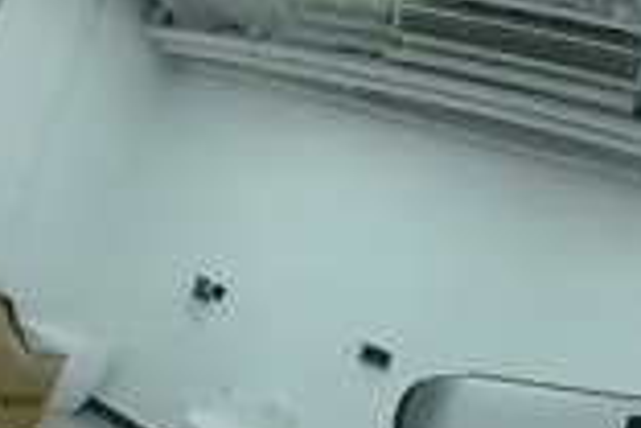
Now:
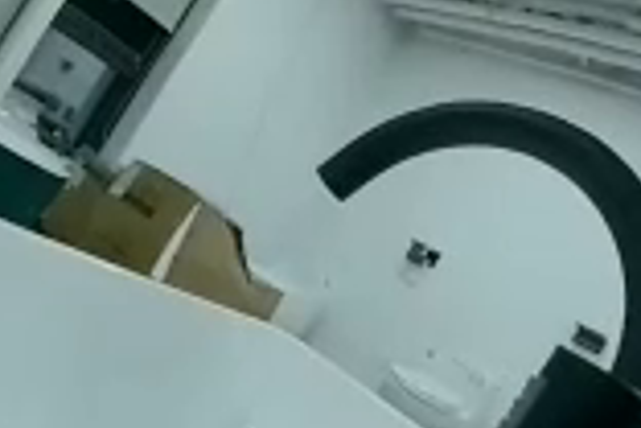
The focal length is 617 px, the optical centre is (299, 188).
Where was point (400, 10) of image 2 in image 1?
[167, 44]
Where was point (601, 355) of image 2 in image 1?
[389, 370]
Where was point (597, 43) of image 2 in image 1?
[359, 71]
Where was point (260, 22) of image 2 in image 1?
[21, 69]
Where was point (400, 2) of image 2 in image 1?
[166, 36]
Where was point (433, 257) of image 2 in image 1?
[219, 292]
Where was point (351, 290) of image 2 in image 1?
[139, 336]
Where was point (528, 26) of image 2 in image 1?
[291, 58]
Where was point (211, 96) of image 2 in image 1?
out of view
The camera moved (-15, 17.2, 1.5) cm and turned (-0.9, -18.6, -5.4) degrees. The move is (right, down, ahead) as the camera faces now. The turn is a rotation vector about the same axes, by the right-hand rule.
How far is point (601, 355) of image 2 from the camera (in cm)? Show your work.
In image 1: (389, 370)
Lens distortion: too large to triangulate
Estimated depth ~ 301.5 cm
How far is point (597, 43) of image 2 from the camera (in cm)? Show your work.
In image 1: (359, 71)
Lens distortion: too large to triangulate
Estimated depth ~ 323.5 cm
